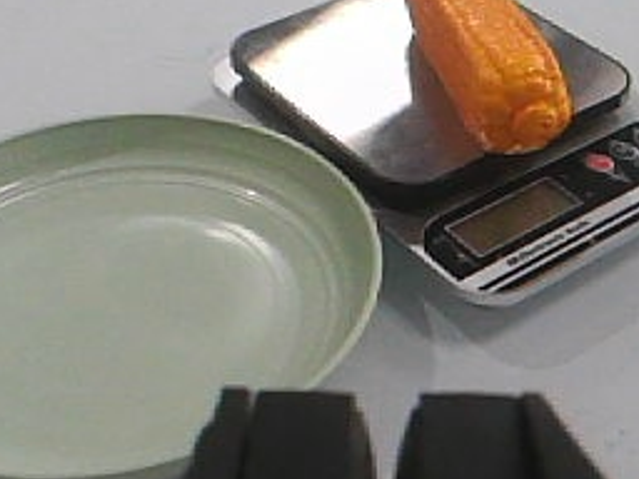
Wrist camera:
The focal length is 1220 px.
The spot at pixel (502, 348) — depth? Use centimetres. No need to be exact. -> 45 cm
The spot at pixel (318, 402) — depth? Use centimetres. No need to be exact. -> 11 cm
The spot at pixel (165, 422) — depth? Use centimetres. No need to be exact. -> 42 cm
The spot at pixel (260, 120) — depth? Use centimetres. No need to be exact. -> 54 cm
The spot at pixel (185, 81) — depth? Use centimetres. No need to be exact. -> 60 cm
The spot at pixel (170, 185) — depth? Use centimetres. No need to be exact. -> 52 cm
